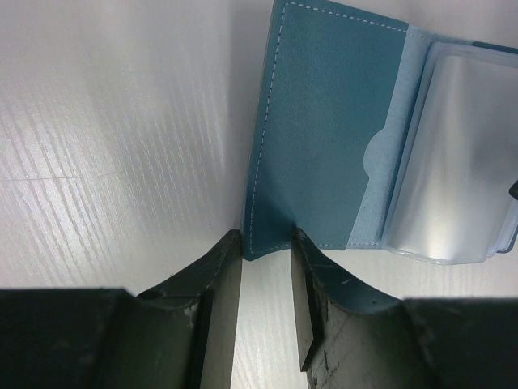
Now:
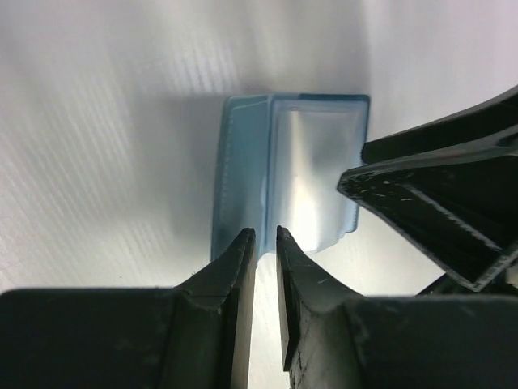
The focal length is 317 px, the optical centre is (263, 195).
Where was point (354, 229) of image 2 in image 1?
[508, 250]
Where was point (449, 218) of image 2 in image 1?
out of view
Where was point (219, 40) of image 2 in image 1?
out of view
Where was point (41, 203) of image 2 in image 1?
[145, 111]
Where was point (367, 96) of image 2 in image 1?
out of view
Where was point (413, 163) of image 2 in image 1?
out of view
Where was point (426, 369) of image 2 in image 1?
on the gripper
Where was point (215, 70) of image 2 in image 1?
out of view
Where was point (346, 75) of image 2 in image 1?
out of view
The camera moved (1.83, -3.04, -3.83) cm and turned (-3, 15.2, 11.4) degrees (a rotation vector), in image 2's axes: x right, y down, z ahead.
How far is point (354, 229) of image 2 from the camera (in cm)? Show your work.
Match in image 1: (508, 250)
Lens distortion: small
Corrected for the turn = (508, 250) rotated by (3, -15.2, -11.4) degrees = (397, 192)
Parallax in x = 397 - 354 = 43 px
Pixels from centre = 397 - 263 = 134 px
Depth = (focal length * move right - pixels from centre * move ahead) / parallax = (317 * 1.83 - 134 * (-3.83)) / 43 = (580.11 - (-513.22)) / 43 = 1093.33 / 43 = 25.4 cm
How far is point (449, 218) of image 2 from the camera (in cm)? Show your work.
Match in image 1: out of view, so can't triangulate
Estimated depth ≈ 14.1 cm
